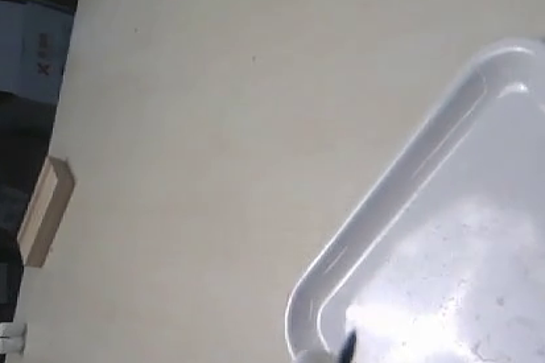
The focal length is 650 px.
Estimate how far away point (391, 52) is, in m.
0.339
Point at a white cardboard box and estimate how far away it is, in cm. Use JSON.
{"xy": [16, 41], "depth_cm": 146.8}
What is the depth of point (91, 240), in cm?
63.8
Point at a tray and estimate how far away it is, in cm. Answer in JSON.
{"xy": [529, 276], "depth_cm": 25.0}
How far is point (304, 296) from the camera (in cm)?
34.6
